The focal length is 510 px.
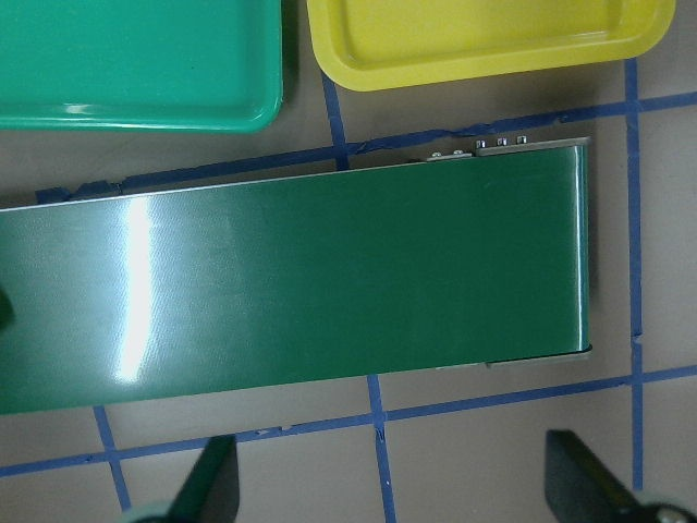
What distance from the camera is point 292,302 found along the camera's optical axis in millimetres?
361

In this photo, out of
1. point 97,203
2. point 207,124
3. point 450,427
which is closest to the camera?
point 97,203

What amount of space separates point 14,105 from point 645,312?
1.794 ft

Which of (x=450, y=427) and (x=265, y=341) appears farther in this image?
(x=450, y=427)

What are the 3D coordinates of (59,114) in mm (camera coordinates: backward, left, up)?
(-378, 218, 110)

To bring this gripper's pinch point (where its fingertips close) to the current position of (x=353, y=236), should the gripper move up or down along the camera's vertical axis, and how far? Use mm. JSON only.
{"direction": "up", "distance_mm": 75}

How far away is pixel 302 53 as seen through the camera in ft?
1.278

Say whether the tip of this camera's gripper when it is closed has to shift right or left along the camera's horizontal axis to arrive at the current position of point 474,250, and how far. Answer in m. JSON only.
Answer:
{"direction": "right", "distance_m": 0.075}

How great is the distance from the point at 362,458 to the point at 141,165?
32.1 centimetres

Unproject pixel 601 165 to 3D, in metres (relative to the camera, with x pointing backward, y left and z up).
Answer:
(-0.414, -0.205, 0.079)

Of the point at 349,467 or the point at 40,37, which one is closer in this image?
the point at 40,37

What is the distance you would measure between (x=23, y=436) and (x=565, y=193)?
50.2 cm

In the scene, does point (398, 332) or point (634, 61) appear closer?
point (398, 332)

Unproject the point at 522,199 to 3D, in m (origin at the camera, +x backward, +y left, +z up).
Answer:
(-0.347, -0.117, 0.042)

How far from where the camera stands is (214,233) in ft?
1.144

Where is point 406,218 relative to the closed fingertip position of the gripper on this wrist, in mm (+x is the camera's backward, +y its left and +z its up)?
(-189, -27, 87)

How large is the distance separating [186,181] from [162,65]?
8.9cm

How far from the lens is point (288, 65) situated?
1.284 ft

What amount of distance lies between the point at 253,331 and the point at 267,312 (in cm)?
1.8

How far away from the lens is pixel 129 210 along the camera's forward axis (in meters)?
0.344

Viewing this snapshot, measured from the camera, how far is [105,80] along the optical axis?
1.277ft

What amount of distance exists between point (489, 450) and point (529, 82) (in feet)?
1.068

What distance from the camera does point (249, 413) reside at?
457 millimetres

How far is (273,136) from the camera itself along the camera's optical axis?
1.322 ft

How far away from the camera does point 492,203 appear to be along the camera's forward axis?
34.7 centimetres

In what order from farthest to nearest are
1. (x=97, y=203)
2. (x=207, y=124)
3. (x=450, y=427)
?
(x=450, y=427) > (x=207, y=124) > (x=97, y=203)

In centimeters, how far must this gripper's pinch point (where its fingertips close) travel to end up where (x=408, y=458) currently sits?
33.8
